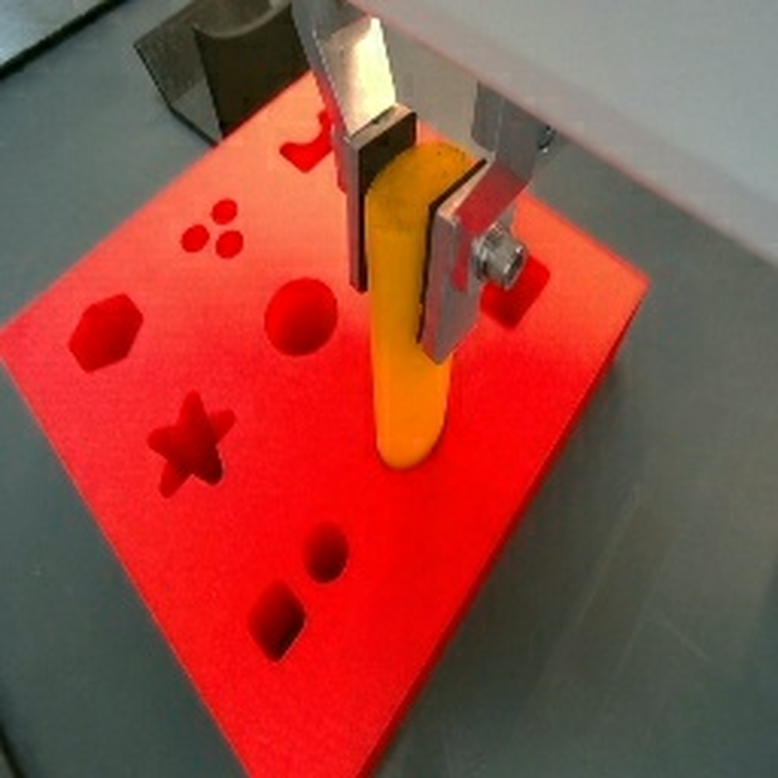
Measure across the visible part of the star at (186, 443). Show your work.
Physical span ~ 2.9 cm
Edges: (154, 451), (222, 435)
Span in pixels = sqrt((222 - 154)**2 + (451 - 435)**2) = 70 px
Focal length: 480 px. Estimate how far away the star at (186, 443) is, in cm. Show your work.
Distance = focal length * physical span / span in pixels = 480 * 2.9 / 70 = 19.9 cm
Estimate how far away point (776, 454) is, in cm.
24.1
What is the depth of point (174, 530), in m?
0.186
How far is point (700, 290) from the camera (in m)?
0.286
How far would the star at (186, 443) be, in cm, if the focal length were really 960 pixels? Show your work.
Distance = focal length * physical span / span in pixels = 960 * 2.9 / 70 = 39.8 cm
